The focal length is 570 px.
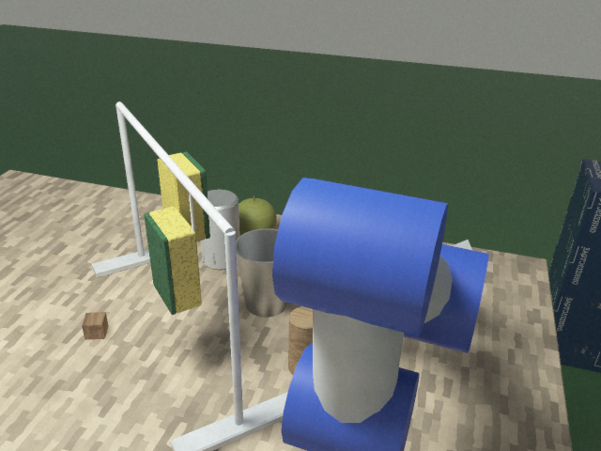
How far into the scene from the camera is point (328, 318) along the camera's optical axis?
40.2cm

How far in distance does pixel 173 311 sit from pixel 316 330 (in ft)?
1.002

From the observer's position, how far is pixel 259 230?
0.865m

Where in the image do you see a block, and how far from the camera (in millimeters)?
(95, 325), 794 millimeters

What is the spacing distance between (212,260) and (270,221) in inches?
5.07

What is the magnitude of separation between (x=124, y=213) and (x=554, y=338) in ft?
2.575

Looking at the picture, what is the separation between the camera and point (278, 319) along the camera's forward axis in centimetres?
85.4

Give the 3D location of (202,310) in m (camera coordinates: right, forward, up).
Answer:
(-0.149, 0.868, -0.129)

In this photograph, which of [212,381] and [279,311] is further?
[279,311]

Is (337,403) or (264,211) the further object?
(264,211)

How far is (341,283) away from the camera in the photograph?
36.2 centimetres

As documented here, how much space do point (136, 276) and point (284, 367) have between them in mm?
317

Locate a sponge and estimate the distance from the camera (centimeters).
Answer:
(174, 259), 64.9 centimeters

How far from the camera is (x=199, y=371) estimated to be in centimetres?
76.1

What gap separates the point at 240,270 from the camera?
82.5 centimetres

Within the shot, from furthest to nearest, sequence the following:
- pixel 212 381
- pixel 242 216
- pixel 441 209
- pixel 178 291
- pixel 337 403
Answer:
pixel 242 216
pixel 212 381
pixel 178 291
pixel 337 403
pixel 441 209

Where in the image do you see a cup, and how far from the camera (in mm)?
(258, 272), 802 mm

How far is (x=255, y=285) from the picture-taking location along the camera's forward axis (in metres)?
0.820

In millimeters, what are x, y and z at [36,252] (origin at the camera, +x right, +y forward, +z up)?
(-462, 990, -47)

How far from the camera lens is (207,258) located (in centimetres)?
95.0
